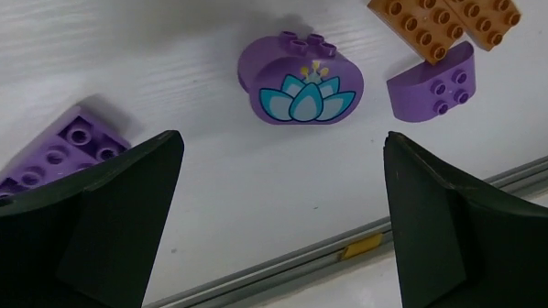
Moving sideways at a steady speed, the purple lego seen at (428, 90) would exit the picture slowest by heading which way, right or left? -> Left
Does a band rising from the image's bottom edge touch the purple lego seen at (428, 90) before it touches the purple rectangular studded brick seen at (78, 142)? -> No
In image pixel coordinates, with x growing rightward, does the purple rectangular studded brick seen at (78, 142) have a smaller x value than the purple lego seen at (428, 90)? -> Yes
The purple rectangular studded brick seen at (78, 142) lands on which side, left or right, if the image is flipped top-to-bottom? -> Left
